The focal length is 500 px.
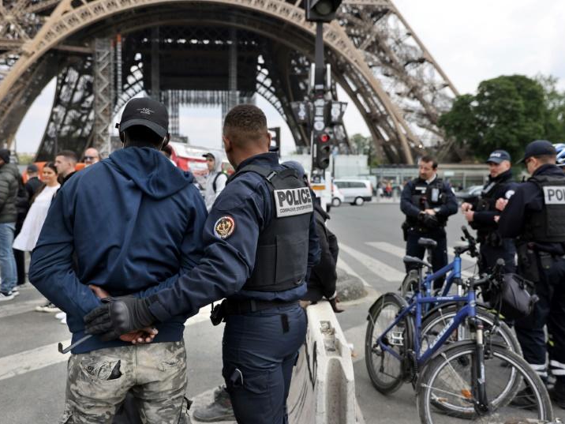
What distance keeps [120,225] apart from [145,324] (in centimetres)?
34

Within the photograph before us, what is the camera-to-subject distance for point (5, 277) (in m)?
6.02

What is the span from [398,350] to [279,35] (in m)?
30.3

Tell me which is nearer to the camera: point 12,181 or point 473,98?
point 12,181

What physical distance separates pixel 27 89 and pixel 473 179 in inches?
1152

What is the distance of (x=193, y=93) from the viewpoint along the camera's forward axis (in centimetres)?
5036

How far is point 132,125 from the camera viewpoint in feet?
5.93

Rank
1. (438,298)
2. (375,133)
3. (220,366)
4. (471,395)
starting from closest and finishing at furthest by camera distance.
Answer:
(471,395) < (438,298) < (220,366) < (375,133)

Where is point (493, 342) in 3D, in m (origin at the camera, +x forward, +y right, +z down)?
(2.74, 1.16, 0.72)

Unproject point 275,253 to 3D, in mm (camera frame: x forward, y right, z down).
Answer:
(2018, -27, 169)

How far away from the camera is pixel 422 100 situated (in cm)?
3180

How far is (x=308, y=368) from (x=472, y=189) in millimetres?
29130

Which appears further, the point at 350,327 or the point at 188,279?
the point at 350,327

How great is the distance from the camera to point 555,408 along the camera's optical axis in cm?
334

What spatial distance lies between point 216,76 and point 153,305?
1854 inches

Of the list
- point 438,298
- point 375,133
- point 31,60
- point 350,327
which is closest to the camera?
point 438,298

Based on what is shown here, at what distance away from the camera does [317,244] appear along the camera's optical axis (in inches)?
97.7

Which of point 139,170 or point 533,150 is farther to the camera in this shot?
point 533,150

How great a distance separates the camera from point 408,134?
31.1 metres

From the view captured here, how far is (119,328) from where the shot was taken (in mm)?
1607

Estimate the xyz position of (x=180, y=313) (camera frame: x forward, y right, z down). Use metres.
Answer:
(1.70, -0.35, 0.35)

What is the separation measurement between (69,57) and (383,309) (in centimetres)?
3218

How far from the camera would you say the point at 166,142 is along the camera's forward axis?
2.02 metres
